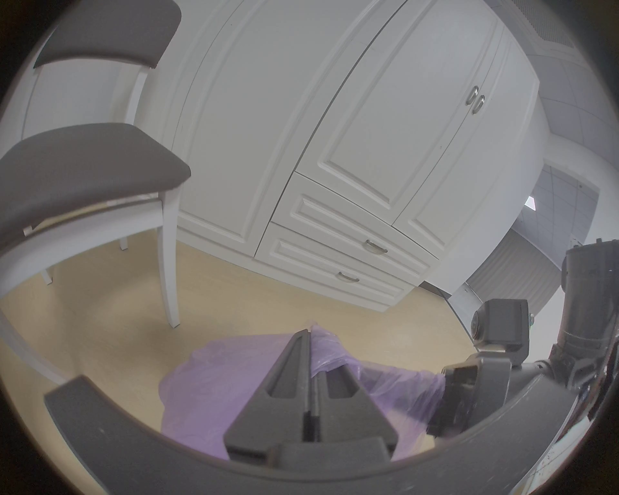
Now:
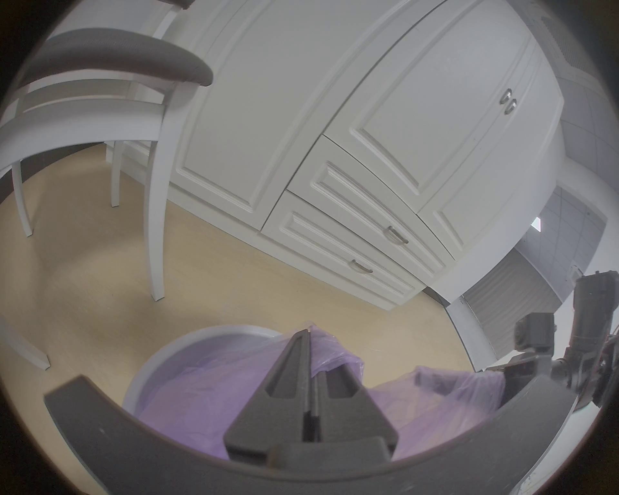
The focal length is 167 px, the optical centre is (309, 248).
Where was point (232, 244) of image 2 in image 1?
[232, 270]
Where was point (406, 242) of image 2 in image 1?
[386, 251]
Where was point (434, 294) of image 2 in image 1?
[432, 288]
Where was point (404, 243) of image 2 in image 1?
[384, 253]
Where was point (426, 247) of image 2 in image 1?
[406, 252]
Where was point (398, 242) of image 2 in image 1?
[378, 252]
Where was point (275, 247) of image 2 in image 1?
[269, 269]
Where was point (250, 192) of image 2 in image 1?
[241, 226]
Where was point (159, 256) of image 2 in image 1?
[175, 295]
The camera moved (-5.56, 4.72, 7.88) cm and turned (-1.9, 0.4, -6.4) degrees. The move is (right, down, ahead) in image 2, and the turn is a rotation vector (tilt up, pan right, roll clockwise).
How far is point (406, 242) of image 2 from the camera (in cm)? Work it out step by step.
Match in image 1: (386, 251)
Lens distortion: too large to triangulate
Depth ~ 55.5 cm
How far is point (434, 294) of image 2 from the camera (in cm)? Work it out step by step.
Match in image 1: (432, 288)
Lens distortion: too large to triangulate
Depth ~ 167.2 cm
